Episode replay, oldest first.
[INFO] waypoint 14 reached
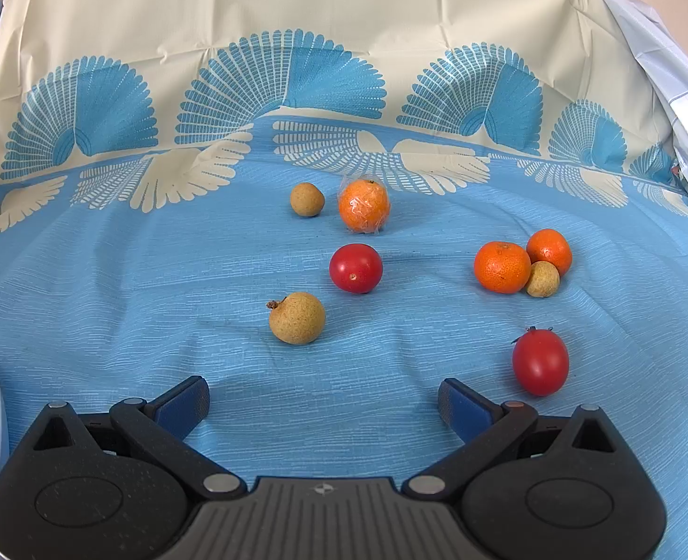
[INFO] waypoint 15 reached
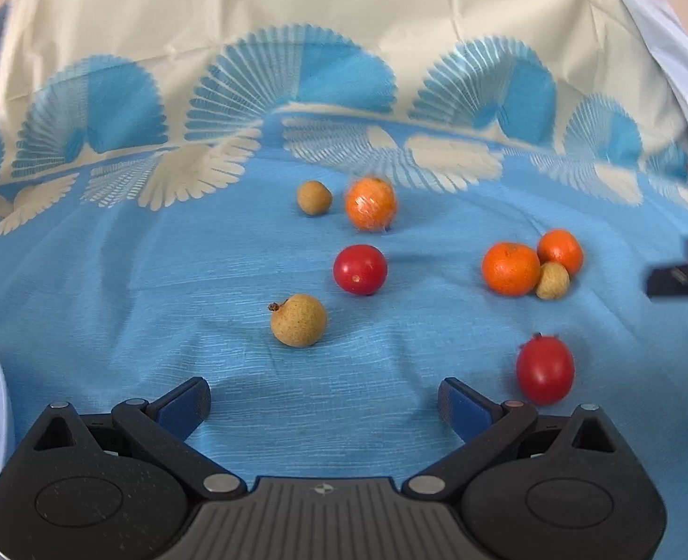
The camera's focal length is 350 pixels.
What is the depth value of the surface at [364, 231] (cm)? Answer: 25.0 cm
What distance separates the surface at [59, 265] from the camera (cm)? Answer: 21.2 cm
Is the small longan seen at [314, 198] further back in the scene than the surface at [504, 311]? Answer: yes
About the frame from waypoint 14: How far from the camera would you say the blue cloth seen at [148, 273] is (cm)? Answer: 20.8 cm
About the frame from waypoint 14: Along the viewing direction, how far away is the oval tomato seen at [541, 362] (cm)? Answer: 14.0 cm
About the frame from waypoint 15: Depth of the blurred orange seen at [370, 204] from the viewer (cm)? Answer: 23.5 cm
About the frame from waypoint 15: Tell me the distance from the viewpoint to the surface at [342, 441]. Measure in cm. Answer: 12.5 cm
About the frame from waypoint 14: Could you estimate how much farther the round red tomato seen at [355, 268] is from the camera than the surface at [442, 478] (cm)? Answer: 13.2 cm
